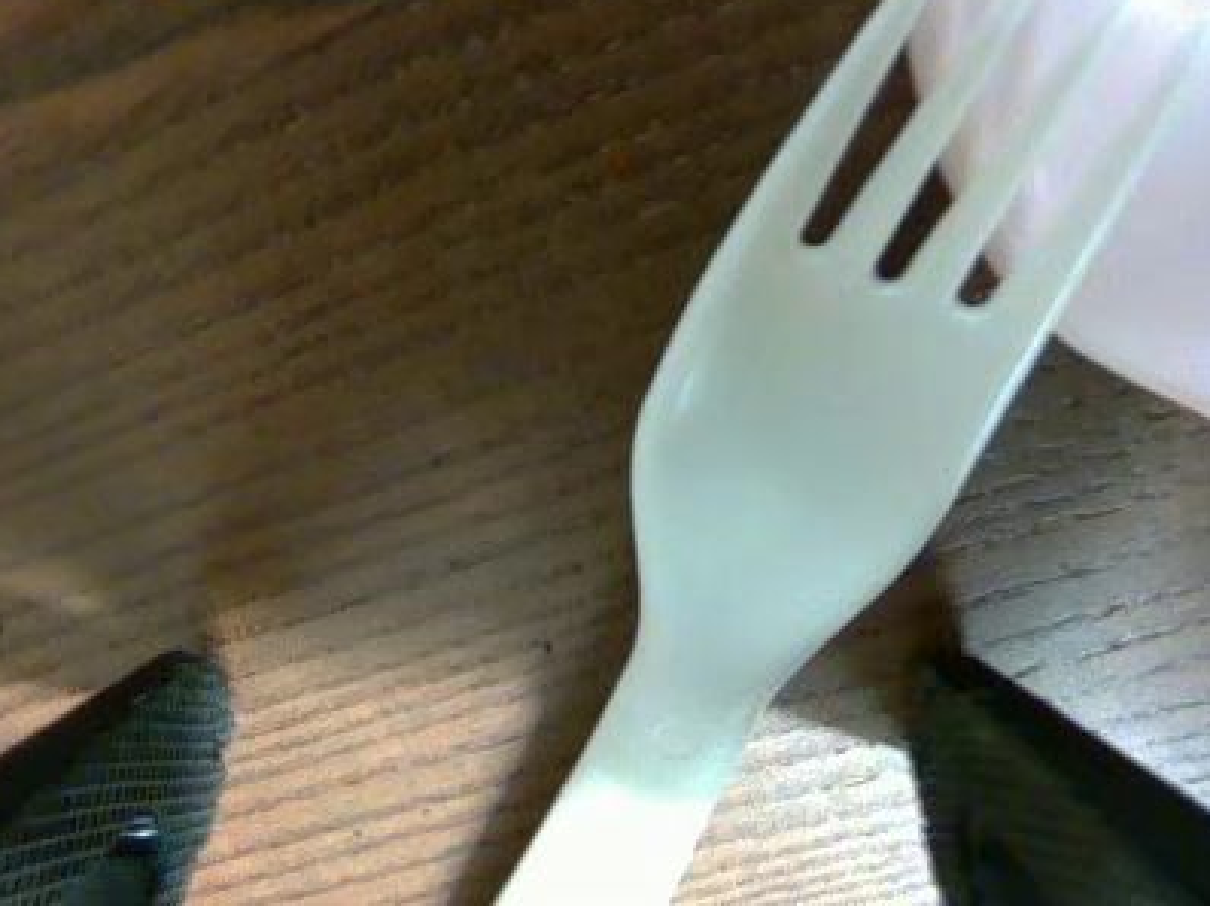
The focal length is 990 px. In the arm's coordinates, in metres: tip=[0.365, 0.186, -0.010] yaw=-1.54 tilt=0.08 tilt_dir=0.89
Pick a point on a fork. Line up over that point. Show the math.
Fork: at (834, 384)
Spot straight below the gripper: (546, 690)
Error right in the image: about 0.024 m
Error up in the image: about 0.035 m
Image right, in the arm's axes = (cos(yaw), sin(yaw)) = (cos(-1.54), sin(-1.54)) = (0.031, -1.000)
Image up, in the arm's axes = (-sin(yaw), cos(yaw)) = (1.000, 0.031)
Move = error right * image right + error up * image up = 0.024 * (0.031, -1.000) + 0.035 * (1.000, 0.031) = (0.036, -0.023) m
Target = tip + move = (0.365, 0.186) + (0.036, -0.023) = (0.401, 0.163) m
Length of the move = sqrt(0.036^2 + (-0.023)^2) = 0.043 m
Lined up before the move (within 0.02 m)? 0.043 >= 0.02, so no
